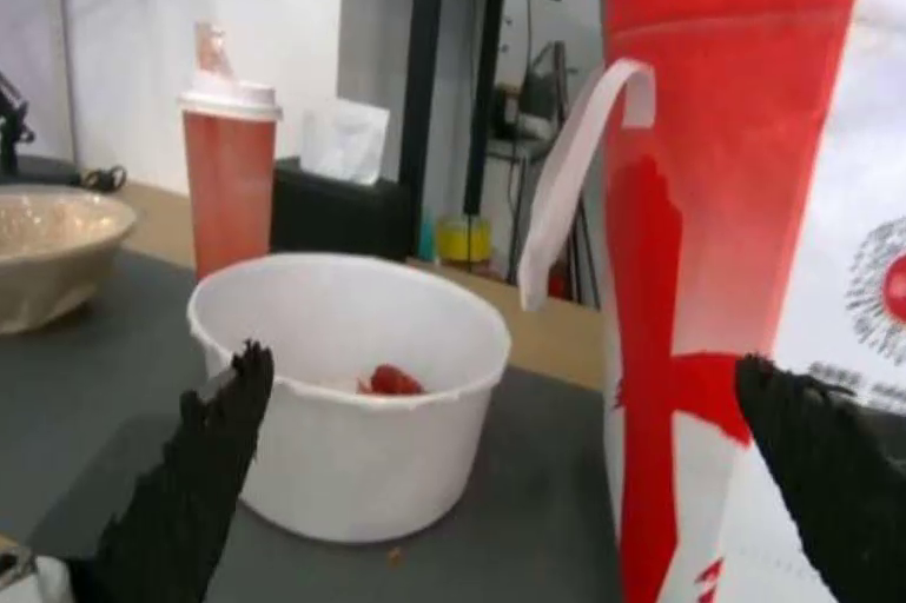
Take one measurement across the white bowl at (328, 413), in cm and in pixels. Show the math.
True size ≈ 21.9 cm
Edge pixels: (300, 534), (365, 258)
Apparent size = √((365 - 300)² + (534 - 258)²) = 284 px
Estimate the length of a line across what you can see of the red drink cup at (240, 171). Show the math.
True size ≈ 7.0 cm
Edge pixels: (189, 177), (272, 168)
Apparent size = √((272 - 189)² + (177 - 168)²) = 83 px
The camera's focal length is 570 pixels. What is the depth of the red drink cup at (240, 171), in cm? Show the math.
Distance from the camera = focal length · true size / apparent size = 570 · 7.0 / 83 = 48.1 cm
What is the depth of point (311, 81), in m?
0.918
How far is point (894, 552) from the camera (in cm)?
8.3
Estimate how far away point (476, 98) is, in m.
1.479
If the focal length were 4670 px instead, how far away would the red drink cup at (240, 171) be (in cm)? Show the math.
Distance from the camera = focal length · true size / apparent size = 4670 · 7.0 / 83 = 393.9 cm
